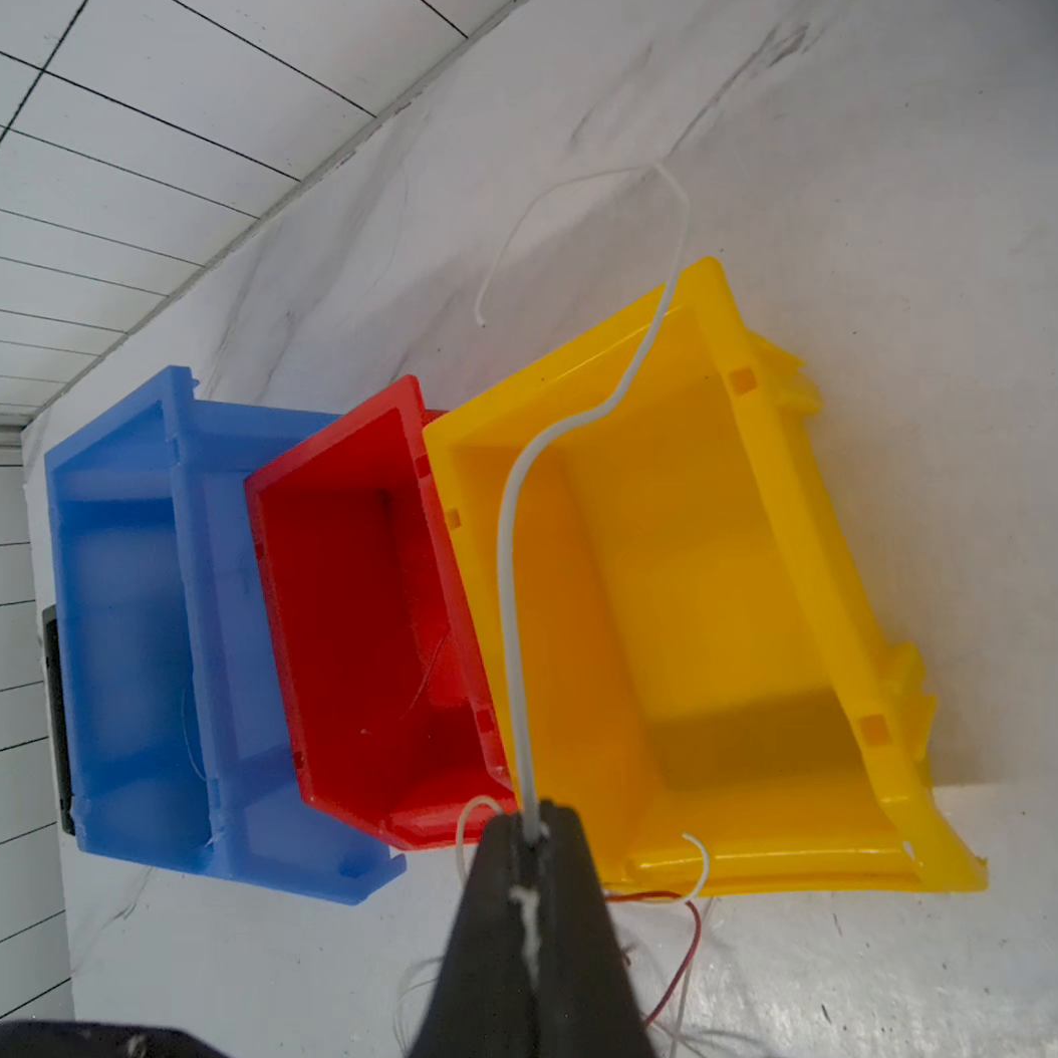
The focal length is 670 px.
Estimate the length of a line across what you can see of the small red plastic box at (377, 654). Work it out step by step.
Actual size ≈ 18.7 cm
Endpoints: (330, 425), (418, 849)
Size in the image = √((418 − 330)² + (849 − 425)²) = 433 px
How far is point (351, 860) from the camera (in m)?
0.31
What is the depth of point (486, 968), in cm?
6.5
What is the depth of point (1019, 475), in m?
0.21
